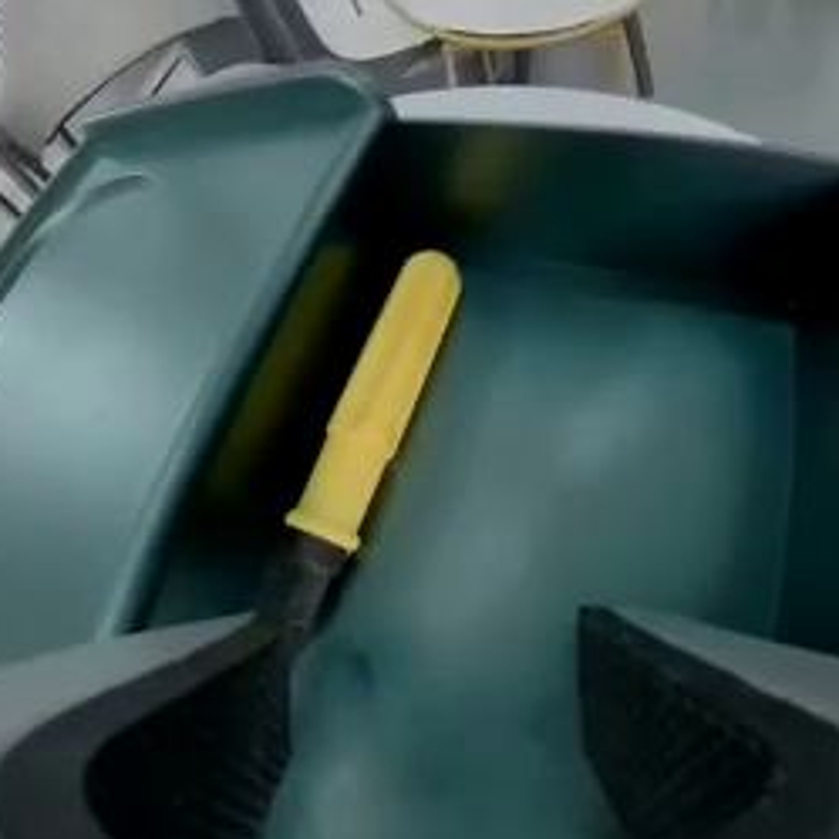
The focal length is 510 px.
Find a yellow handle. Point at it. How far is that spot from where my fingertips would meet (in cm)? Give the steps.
Where the fingertips would meet: pixel (485, 598), depth ≈ 11.0 cm
Yellow handle: pixel (379, 395), depth ≈ 14.0 cm
Ahead = object depth − fingertip depth = 14.0 − 11.0 = 3.0 cm
Right of the fingertips ≈ -2.8 cm
Down from the fingertips ≈ -4.5 cm
Total distance = √(ahead² + right² + down²) = √(3.0² + (-2.8)² + (-4.5)²) = 6.1 cm
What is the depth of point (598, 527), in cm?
13.0
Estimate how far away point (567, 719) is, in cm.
11.1
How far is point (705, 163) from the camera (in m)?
0.114
